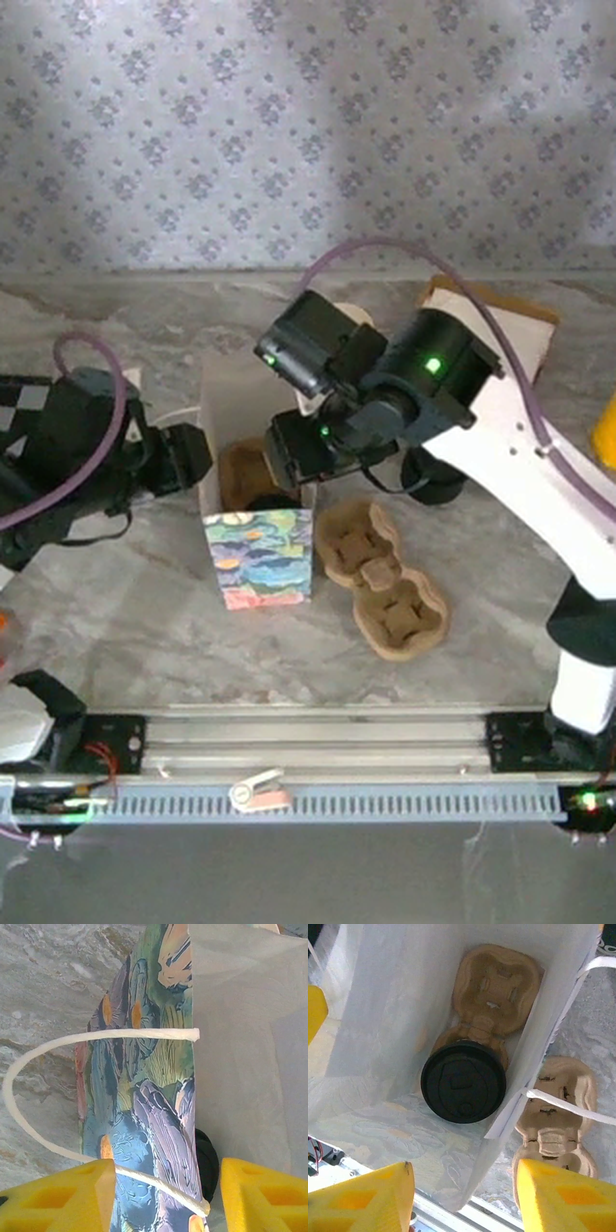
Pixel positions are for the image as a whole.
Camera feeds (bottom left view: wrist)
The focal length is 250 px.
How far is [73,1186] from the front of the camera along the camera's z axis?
0.232 ft

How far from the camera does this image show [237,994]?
0.221m

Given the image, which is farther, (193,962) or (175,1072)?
(193,962)

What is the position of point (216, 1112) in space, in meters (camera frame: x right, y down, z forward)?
(0.066, 0.036, 0.265)

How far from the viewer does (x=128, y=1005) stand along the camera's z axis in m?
0.167

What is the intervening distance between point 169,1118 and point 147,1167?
0.044 m

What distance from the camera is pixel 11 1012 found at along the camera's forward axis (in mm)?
324

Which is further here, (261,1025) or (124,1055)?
(261,1025)

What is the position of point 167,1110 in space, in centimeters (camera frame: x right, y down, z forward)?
(0.7, 1.6, 12.5)

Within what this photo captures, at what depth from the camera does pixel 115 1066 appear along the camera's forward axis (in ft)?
0.671

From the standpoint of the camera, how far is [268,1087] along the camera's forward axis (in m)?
0.208

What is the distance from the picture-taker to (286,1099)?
19.2 cm

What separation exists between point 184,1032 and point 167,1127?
0.173 ft

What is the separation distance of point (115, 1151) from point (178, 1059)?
12.5 cm

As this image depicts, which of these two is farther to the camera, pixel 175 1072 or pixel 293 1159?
pixel 293 1159

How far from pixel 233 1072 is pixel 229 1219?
179 mm

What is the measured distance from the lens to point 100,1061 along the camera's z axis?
0.240 meters
